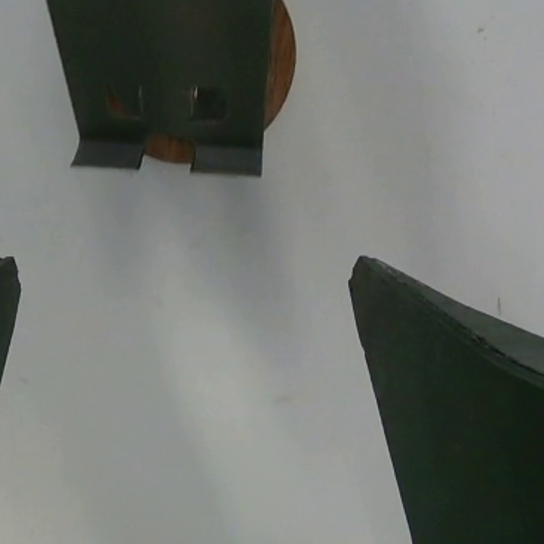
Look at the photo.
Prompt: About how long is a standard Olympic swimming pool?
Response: 50 metres

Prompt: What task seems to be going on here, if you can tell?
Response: Unclear, perhaps reaching for an object

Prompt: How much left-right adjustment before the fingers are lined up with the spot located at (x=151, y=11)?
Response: Left: 0.9 cm.

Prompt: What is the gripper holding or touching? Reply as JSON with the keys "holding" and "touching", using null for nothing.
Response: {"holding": null, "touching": null}

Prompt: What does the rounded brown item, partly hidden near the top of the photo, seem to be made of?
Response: It seems to be made of wood.

